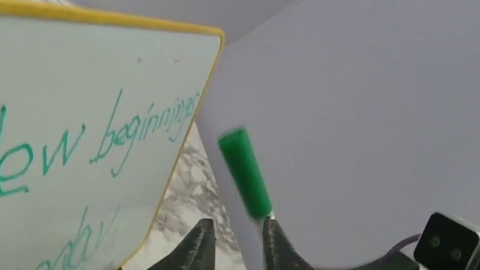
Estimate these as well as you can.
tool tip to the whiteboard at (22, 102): 122 millimetres
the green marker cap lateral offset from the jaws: 2 millimetres left
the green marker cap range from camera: 155 millimetres
